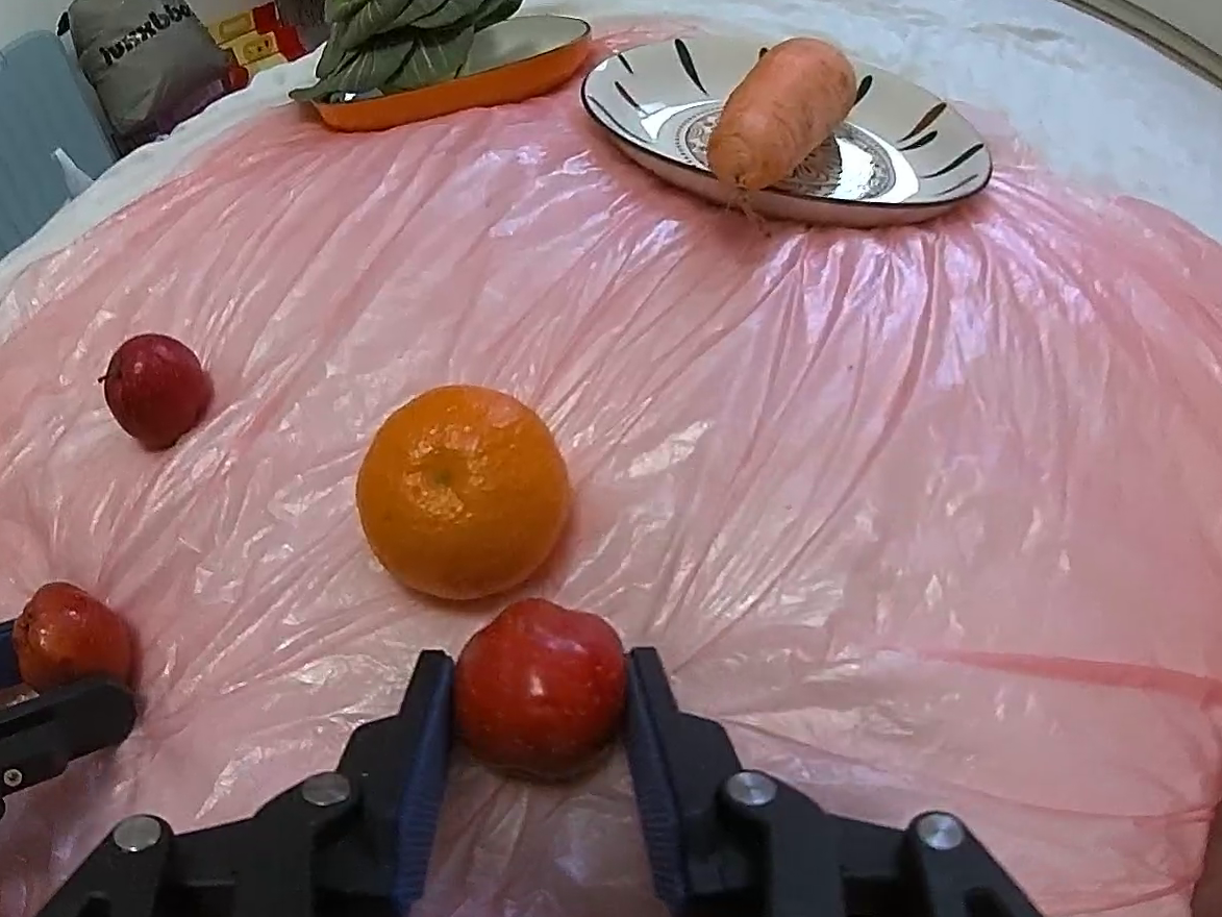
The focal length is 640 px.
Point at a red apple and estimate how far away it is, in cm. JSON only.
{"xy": [539, 699], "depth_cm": 10.1}
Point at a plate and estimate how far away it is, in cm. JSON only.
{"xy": [928, 160], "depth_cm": 21.8}
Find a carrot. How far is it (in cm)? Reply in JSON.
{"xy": [784, 108], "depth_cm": 18.5}
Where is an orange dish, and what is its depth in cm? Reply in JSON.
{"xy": [513, 74], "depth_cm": 26.6}
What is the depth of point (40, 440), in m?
0.177
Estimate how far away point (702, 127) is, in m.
0.243
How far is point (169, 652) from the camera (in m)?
0.136
